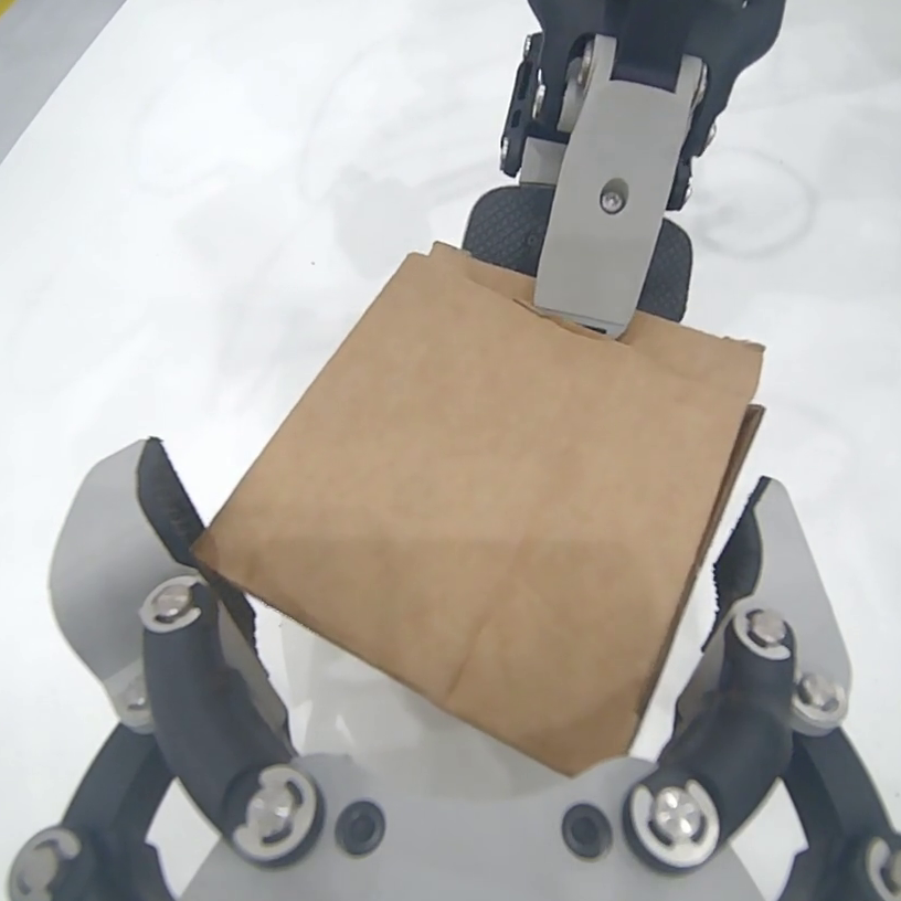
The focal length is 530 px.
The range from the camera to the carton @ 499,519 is 9.5 cm.
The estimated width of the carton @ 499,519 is 8.2 cm.
